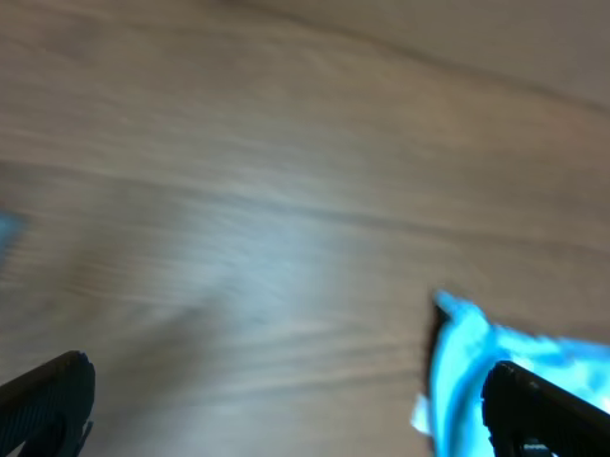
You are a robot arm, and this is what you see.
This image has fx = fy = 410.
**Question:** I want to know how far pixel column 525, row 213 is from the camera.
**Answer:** 0.408m, roughly.

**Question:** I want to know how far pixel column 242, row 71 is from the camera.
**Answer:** 0.336m, roughly.

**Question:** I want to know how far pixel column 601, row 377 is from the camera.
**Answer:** 0.368m, roughly.

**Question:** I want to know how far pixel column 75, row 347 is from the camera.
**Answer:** 0.272m, roughly.

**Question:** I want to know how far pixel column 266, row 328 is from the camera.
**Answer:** 0.315m, roughly.

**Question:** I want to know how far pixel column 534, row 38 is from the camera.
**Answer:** 0.443m, roughly.

